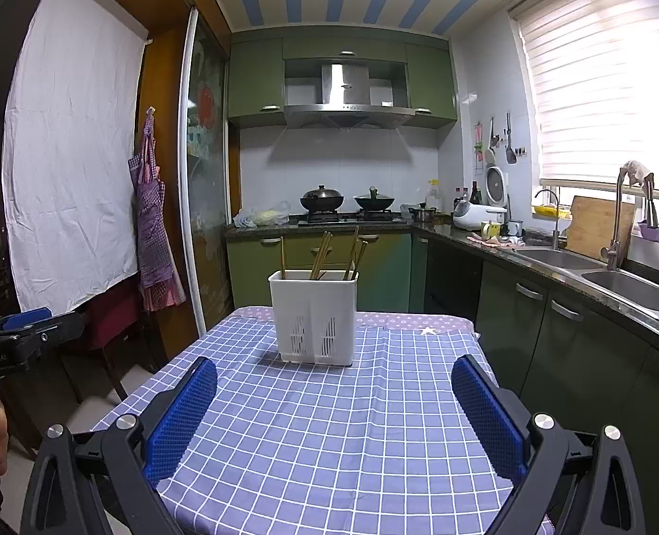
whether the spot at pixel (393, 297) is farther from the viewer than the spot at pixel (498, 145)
Yes.
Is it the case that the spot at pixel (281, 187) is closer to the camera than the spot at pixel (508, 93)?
No.
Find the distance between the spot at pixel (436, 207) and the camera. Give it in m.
About 2.36 m.
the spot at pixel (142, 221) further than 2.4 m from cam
No.
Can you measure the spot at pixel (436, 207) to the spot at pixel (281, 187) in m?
About 1.34 m.
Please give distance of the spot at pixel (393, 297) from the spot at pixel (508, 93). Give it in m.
About 1.69 m.
